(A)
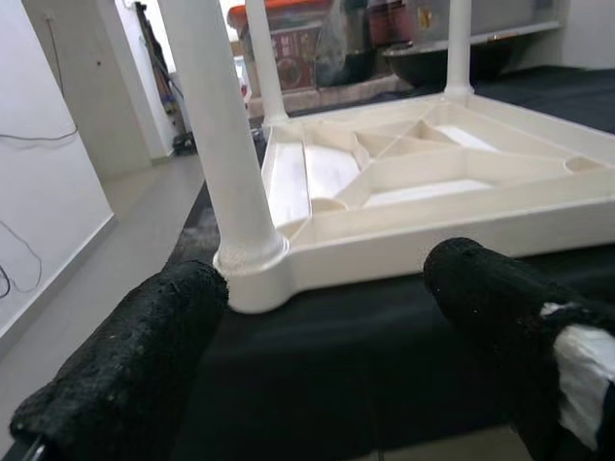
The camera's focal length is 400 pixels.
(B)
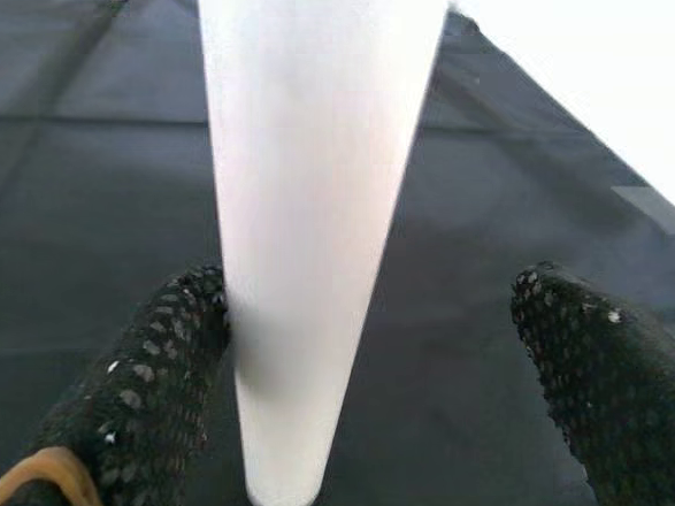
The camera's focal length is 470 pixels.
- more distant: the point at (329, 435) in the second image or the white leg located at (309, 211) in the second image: the point at (329, 435) in the second image
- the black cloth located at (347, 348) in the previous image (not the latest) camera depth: 0.219 m
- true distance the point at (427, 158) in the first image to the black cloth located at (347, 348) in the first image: 0.256 m
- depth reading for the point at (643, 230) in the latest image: 0.275 m
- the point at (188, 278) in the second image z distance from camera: 0.087 m
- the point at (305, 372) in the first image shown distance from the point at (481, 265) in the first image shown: 0.151 m
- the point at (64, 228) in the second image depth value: 0.214 m
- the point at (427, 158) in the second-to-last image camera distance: 0.407 m
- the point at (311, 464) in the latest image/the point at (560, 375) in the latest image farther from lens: the point at (311, 464) in the latest image
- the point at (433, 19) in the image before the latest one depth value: 0.937 m
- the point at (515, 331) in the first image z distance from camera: 0.069 m
